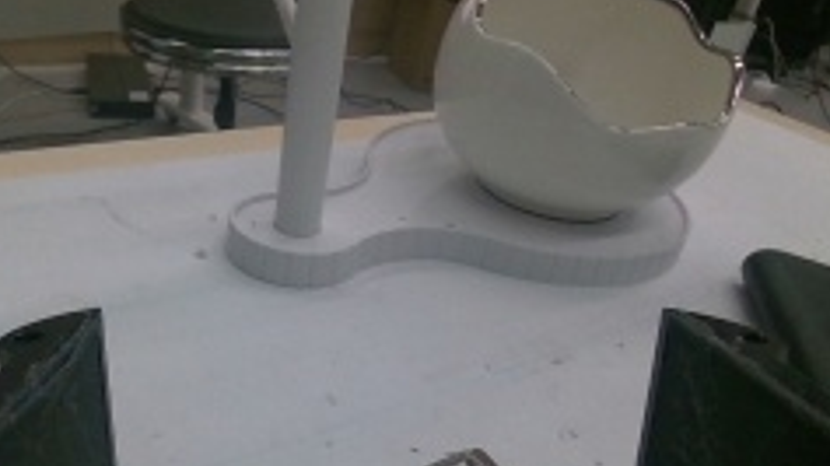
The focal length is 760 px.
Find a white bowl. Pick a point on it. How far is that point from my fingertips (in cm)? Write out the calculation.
Where the fingertips would meet: at (376, 400), depth ~ 11.4 cm
White bowl: at (625, 131), depth ~ 31.0 cm
Forward = object depth - fingertip depth = 31.0 - 11.4 = 19.6 cm
Right of the fingertips ~ 11.9 cm
Down from the fingertips ~ -9.7 cm
Straight-line distance = sqrt(forward**2 + right**2 + down**2) = sqrt(19.6**2 + 11.9**2 + (-9.7)**2) = 24.9 cm
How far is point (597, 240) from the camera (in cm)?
35.3
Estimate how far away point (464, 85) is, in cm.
33.8
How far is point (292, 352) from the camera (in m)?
0.28
